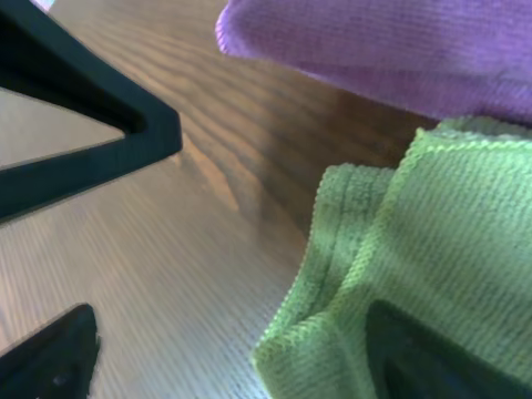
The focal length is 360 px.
[request] Aligning with the lime-green terry cloth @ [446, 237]. Lateral correction? Vertical correction? Report lengths in cm. Round it.
[reply] right: 6 cm, up: 2 cm
[request] How far away does the lime-green terry cloth sit from the point where this was shot? Report lengths in cm. Round it.
[reply] approximately 10 cm
